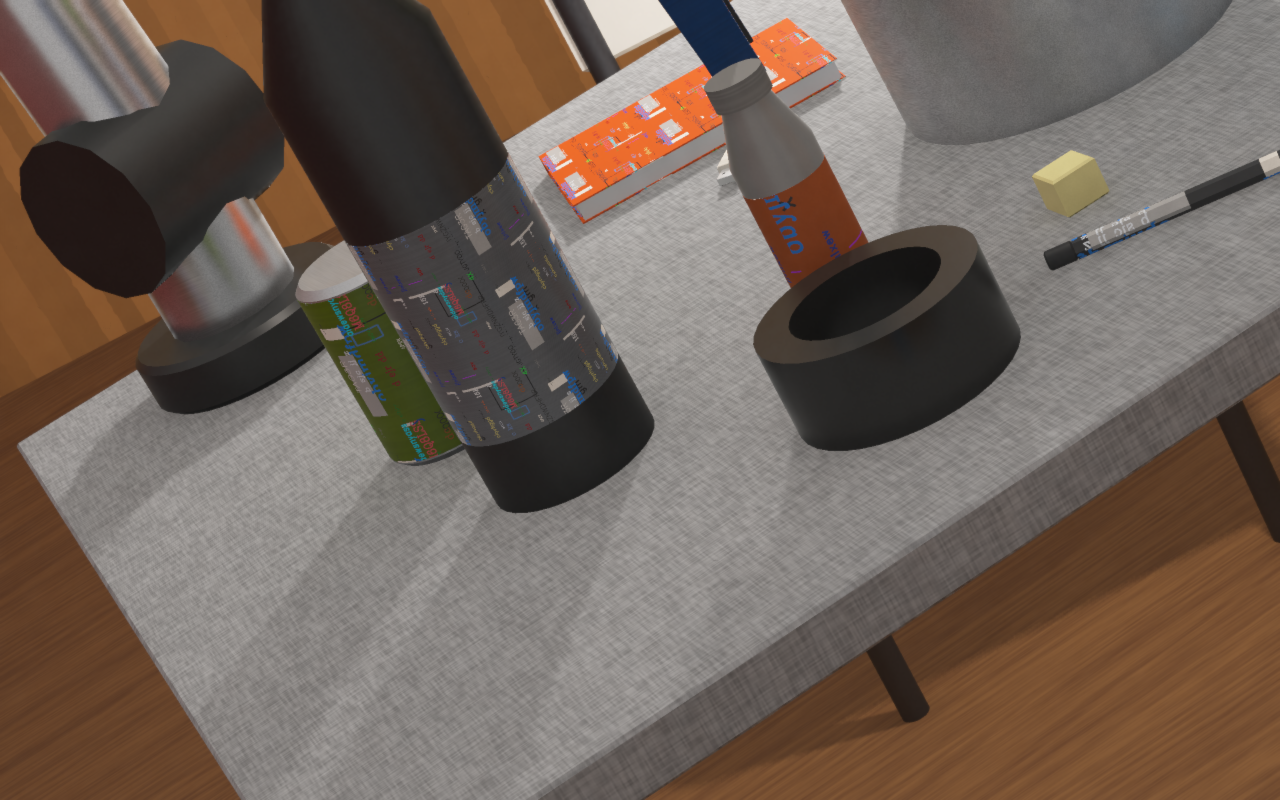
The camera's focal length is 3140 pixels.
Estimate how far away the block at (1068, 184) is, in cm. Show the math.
True span: about 3.0 cm
Endpoints: (1044, 200), (1097, 166)
Span in pixels = sqrt((1097 - 1044)^2 + (200 - 166)^2) = 63 px
Distance = focal length * true span / span in pixels = 3140 * 3.0 / 63 = 149.5 cm
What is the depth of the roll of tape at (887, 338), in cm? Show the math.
True span: about 10.9 cm
Endpoints: (778, 394), (997, 284)
Span in pixels = sqrt((997 - 778)^2 + (394 - 284)^2) = 245 px
Distance = focal length * true span / span in pixels = 3140 * 10.9 / 245 = 139.7 cm
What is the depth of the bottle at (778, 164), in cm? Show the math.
True span: about 10.4 cm
Endpoints: (728, 67), (828, 261)
Span in pixels = sqrt((828 - 728)^2 + (261 - 67)^2) = 218 px
Distance = focal length * true span / span in pixels = 3140 * 10.4 / 218 = 149.8 cm
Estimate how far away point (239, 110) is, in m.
1.85
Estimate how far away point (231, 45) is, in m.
4.99
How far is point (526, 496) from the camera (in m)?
1.51
